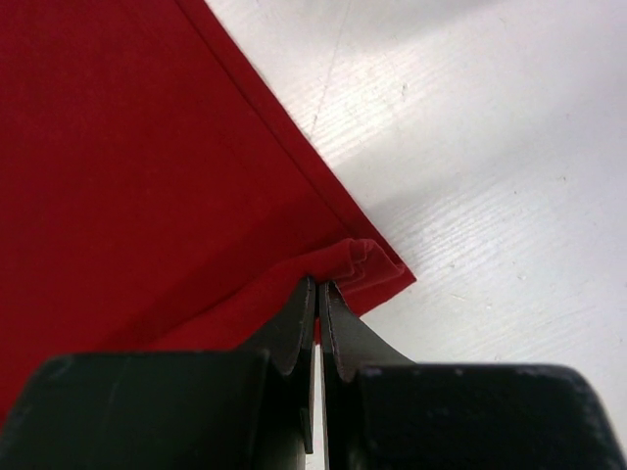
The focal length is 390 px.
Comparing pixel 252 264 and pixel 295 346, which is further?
pixel 252 264

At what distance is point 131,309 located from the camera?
24.0 cm

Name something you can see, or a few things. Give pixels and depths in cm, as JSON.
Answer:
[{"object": "shirt", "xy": [367, 262], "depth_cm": 18.2}]

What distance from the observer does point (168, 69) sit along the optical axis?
8.21 inches

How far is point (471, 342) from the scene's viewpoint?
22.7 cm

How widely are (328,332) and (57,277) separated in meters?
0.223

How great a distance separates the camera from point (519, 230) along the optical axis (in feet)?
0.695

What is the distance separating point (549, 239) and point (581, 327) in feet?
0.187

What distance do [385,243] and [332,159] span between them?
0.182ft

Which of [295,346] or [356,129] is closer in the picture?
[295,346]

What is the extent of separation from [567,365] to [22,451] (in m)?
0.265

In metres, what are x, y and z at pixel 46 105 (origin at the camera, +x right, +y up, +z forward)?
(-0.158, 0.078, 0.218)

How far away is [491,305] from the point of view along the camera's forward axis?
222 mm

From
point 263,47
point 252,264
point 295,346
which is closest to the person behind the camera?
point 295,346

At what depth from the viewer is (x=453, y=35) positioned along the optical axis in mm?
195

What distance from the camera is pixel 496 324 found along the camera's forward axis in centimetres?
22.4

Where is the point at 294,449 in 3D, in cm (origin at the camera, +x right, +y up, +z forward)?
(-0.5, -3.7, 6.8)

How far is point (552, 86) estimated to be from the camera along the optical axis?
196 millimetres
